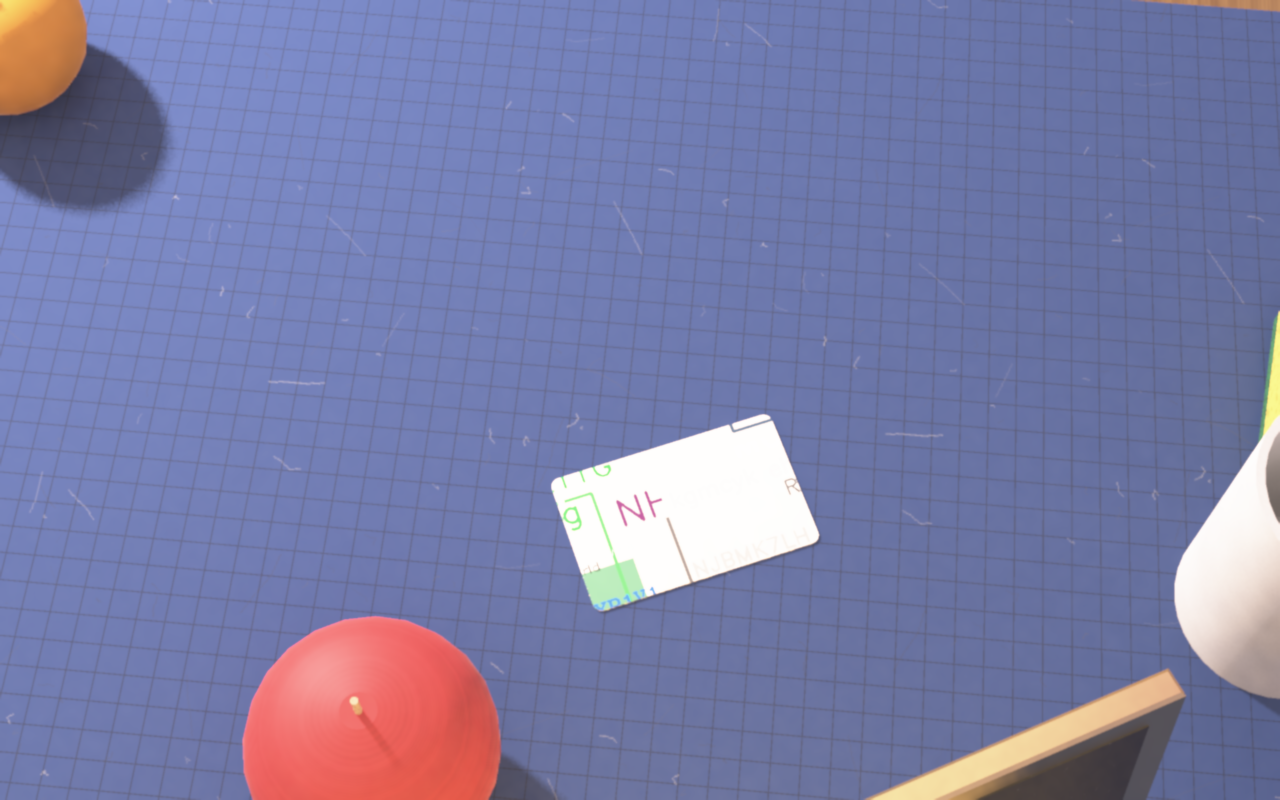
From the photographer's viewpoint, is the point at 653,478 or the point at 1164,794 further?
the point at 653,478

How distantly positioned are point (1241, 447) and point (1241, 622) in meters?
0.098

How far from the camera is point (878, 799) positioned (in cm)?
46.5

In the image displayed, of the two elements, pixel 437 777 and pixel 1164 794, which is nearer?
pixel 437 777

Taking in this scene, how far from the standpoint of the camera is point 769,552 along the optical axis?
719 millimetres

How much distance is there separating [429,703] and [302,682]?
0.133ft

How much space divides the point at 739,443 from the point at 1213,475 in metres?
0.175

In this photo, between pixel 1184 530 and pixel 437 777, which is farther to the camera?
pixel 1184 530

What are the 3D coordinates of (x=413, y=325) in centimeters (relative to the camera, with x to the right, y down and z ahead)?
(-8.7, -2.8, 76.1)

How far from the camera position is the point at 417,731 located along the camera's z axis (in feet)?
2.019

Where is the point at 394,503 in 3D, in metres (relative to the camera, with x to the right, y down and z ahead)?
(-0.090, 0.038, 0.728)

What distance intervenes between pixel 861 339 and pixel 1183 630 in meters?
0.160

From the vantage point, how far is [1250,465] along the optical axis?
2.072 ft

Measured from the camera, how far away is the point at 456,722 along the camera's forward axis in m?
0.624

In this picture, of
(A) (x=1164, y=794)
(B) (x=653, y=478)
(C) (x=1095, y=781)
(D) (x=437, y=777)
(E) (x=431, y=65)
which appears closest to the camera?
(C) (x=1095, y=781)

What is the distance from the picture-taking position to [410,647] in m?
0.632

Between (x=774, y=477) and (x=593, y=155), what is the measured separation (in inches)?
6.15

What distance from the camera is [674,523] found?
2.376ft

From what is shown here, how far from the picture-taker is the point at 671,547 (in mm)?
720

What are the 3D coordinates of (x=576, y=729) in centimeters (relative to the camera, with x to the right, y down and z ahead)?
(-2.2, 11.4, 69.1)

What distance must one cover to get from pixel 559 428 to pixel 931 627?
15.5cm

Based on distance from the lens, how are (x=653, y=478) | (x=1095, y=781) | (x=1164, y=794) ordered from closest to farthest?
1. (x=1095, y=781)
2. (x=1164, y=794)
3. (x=653, y=478)

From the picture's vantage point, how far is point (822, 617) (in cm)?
71.0
